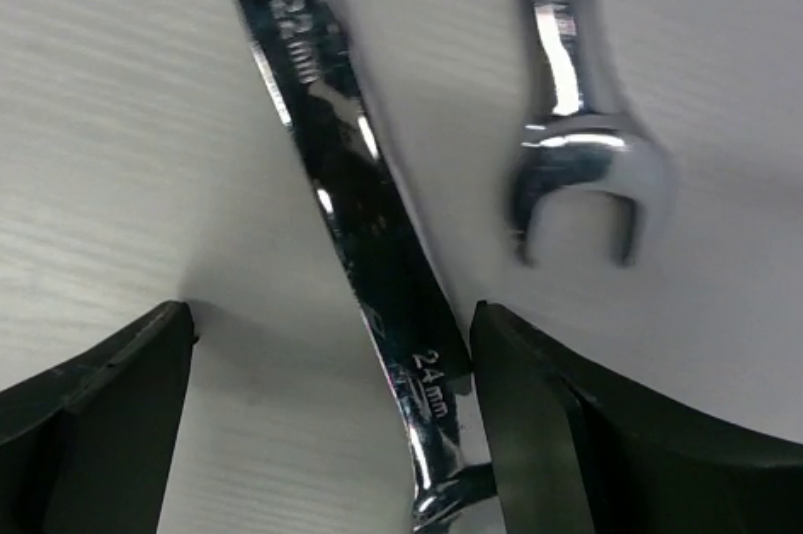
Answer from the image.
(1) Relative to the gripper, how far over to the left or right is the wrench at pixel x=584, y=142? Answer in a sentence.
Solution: The side offset from the fingertips to the wrench at pixel x=584, y=142 works out to 51 millimeters right.
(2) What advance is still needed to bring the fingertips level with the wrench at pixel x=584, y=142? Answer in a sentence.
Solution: The forward offset of the wrench at pixel x=584, y=142 from the gripper's fingertips along the approach axis is 19 millimeters.
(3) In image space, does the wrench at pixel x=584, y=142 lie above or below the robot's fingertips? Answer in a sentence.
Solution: The wrench at pixel x=584, y=142 appears above the robot's fingertips in the image.
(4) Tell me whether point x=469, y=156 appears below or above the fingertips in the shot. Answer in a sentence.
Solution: Point x=469, y=156 appears above the fingertips in the shot.
